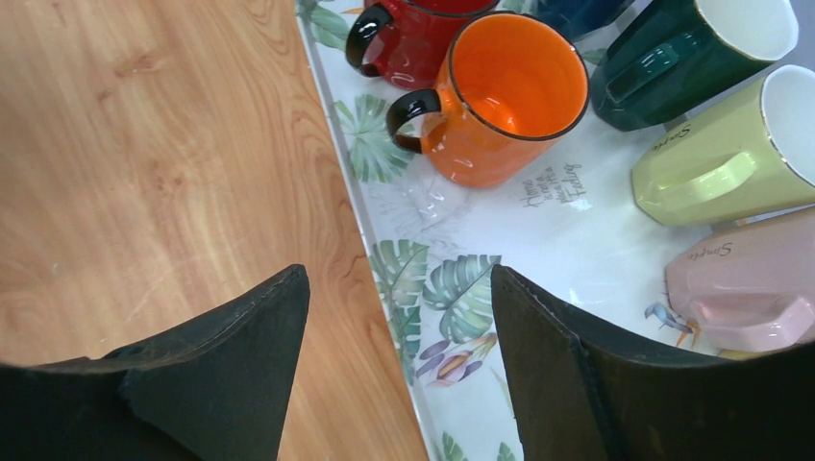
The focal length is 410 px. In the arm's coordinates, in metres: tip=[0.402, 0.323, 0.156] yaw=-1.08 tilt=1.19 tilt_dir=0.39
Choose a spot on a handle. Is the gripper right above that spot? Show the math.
Handle: at (711, 184)
Going straight down, the gripper lands at: (344, 314)
Gap right in the picture ≈ 0.191 m
Gap up in the picture ≈ 0.065 m
Picture right, in the arm's axes = (cos(yaw), sin(yaw)) = (cos(-1.08), sin(-1.08)) = (0.471, -0.882)
Picture up, in the arm's axes = (-sin(yaw), cos(yaw)) = (0.882, 0.471)
Move = gap right × picture right + gap up × picture up = 0.191 × (0.471, -0.882) + 0.065 × (0.882, 0.471) = (0.147, -0.138) m
New position = tip + move = (0.402, 0.323) + (0.147, -0.138) = (0.549, 0.185) m
Distance to move = √(0.147² + (-0.138)²) = 0.202 m
Lined up (within 0.02 m)? 0.202 ≥ 0.02, so no
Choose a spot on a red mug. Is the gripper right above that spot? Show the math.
Red mug: at (403, 33)
Going straight down, the gripper lands at: (344, 314)
Gap right in the picture ≈ 0.020 m
Gap up in the picture ≈ 0.163 m
Picture right, in the arm's axes = (cos(yaw), sin(yaw)) = (cos(-1.08), sin(-1.08)) = (0.471, -0.882)
Picture up, in the arm's axes = (-sin(yaw), cos(yaw)) = (0.882, 0.471)
Move = gap right × picture right + gap up × picture up = 0.020 × (0.471, -0.882) + 0.163 × (0.882, 0.471) = (0.153, 0.059) m
New position = tip + move = (0.402, 0.323) + (0.153, 0.059) = (0.555, 0.382) m
Distance to move = √(0.153² + 0.059²) = 0.164 m
Lined up (within 0.02 m)? 0.164 ≥ 0.02, so no
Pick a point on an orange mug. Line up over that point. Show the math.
Orange mug: at (505, 101)
Going straight down, the gripper lands at: (344, 314)
Gap right in the picture ≈ 0.107 m
Gap up in the picture ≈ 0.153 m
Picture right, in the arm's axes = (cos(yaw), sin(yaw)) = (cos(-1.08), sin(-1.08)) = (0.471, -0.882)
Picture up, in the arm's axes = (-sin(yaw), cos(yaw)) = (0.882, 0.471)
Move = gap right × picture right + gap up × picture up = 0.107 × (0.471, -0.882) + 0.153 × (0.882, 0.471) = (0.185, -0.022) m
New position = tip + move = (0.402, 0.323) + (0.185, -0.022) = (0.587, 0.301) m
Distance to move = √(0.185² + (-0.022)²) = 0.186 m
Lined up already (within 0.02 m)? 0.186 ≥ 0.02, so no
